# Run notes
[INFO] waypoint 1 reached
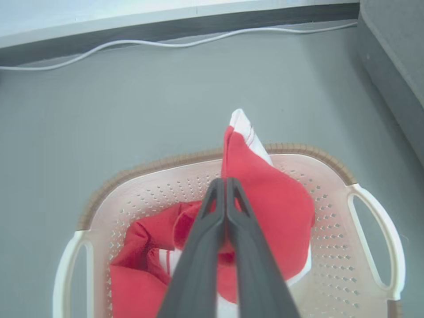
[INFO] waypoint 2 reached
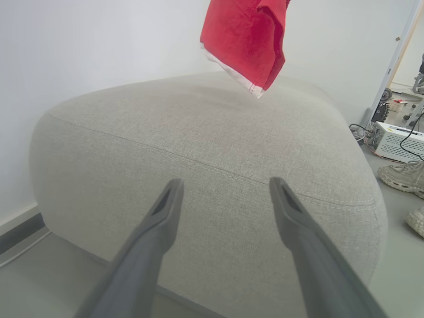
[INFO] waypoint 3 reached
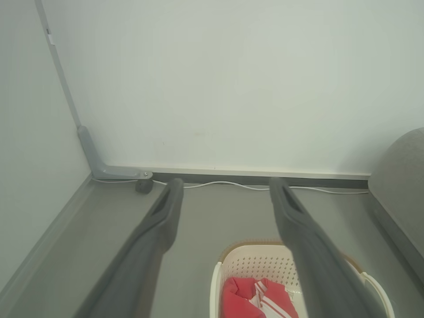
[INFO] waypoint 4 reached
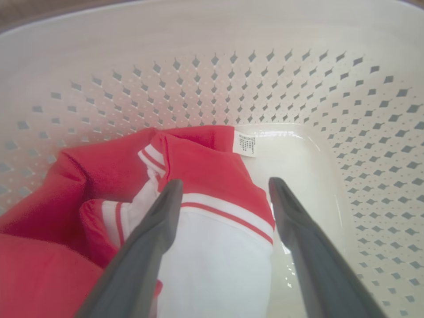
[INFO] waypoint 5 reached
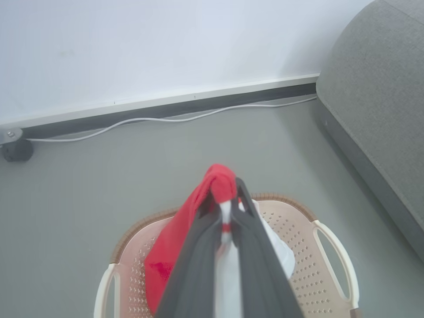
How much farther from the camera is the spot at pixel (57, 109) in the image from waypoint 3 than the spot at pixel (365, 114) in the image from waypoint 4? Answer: 44.2 cm.
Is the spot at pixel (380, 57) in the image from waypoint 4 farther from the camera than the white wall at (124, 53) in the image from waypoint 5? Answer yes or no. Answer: No.
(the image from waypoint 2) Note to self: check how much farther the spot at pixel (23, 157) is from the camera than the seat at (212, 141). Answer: 19.3 cm.
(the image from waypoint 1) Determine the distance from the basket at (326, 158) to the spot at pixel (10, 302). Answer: 48.2 cm.
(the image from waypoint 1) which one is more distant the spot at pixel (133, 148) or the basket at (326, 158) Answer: The spot at pixel (133, 148).
